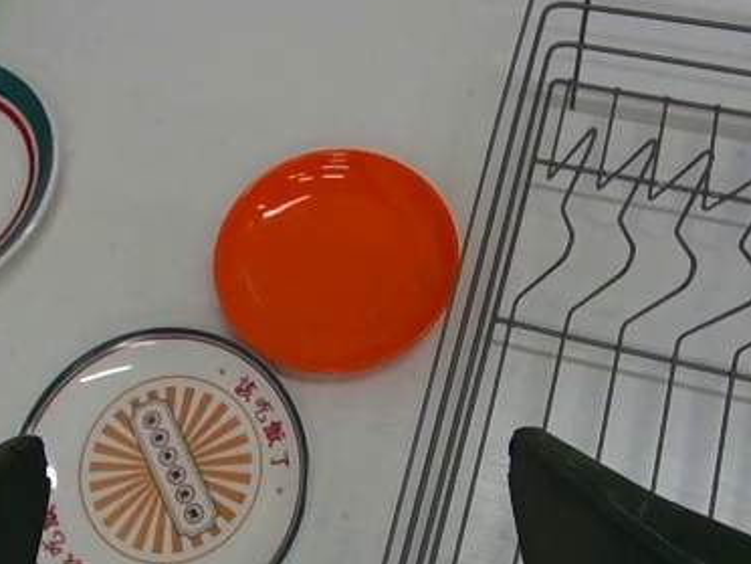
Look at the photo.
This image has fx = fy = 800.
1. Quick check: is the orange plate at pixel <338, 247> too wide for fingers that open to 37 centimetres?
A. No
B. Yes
A
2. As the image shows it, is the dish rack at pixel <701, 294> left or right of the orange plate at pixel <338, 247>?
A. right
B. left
A
